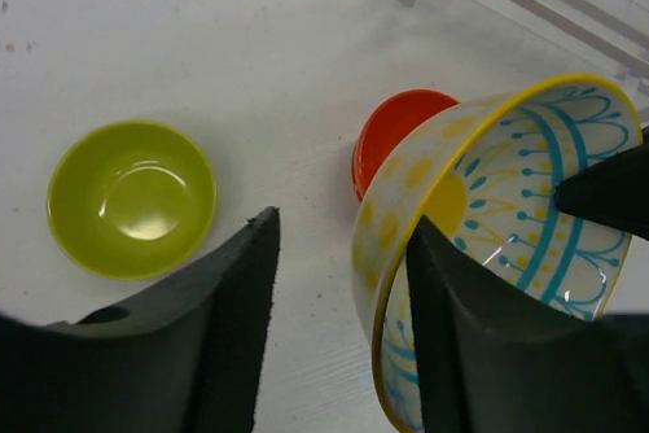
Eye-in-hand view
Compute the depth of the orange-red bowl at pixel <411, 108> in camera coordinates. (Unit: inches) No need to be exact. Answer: ~15 in
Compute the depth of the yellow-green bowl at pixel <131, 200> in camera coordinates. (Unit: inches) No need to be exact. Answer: ~15 in
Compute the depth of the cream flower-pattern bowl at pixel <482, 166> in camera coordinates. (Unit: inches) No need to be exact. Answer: ~8 in
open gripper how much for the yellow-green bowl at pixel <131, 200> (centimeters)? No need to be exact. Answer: ~11 cm
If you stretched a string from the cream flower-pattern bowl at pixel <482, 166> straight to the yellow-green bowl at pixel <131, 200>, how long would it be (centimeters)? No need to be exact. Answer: ~30 cm
